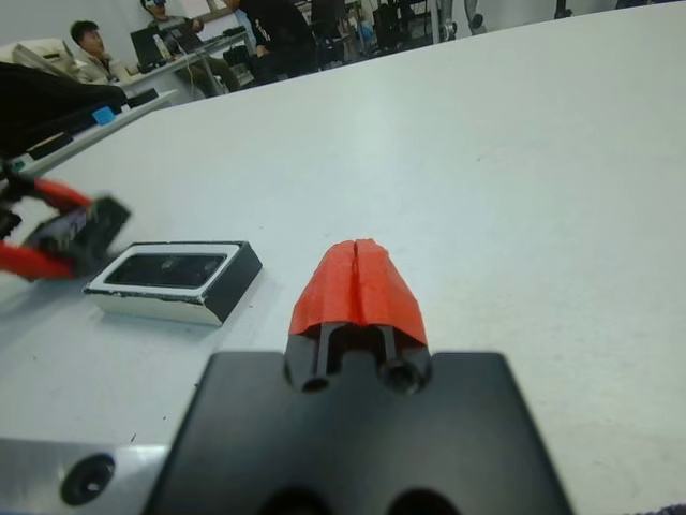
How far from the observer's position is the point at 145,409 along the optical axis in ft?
0.479

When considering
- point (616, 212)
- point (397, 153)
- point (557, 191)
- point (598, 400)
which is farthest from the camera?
point (397, 153)

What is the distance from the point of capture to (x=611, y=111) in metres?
0.233

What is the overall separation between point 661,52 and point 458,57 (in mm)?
243

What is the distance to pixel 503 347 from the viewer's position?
122 millimetres

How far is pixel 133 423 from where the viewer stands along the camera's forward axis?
142mm

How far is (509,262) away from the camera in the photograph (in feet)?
0.500

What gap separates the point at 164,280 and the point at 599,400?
208 mm

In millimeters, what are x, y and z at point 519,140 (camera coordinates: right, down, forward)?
(123, -102, 236)

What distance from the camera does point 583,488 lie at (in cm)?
8.6

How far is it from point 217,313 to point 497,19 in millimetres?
3024

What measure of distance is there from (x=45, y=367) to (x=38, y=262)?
0.098m

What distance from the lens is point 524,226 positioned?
168mm

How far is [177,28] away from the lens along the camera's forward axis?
2.258 meters

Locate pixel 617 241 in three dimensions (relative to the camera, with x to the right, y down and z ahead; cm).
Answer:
(12.0, -1.6, 14.4)

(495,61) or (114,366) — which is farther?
(495,61)

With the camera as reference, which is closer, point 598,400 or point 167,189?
point 598,400

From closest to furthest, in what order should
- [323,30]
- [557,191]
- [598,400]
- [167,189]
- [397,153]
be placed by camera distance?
[598,400] → [557,191] → [397,153] → [167,189] → [323,30]

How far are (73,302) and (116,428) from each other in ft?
0.486

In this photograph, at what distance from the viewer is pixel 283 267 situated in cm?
19.8

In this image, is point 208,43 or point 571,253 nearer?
point 571,253

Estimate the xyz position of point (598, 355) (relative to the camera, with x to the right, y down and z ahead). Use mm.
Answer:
(86, 27, 111)
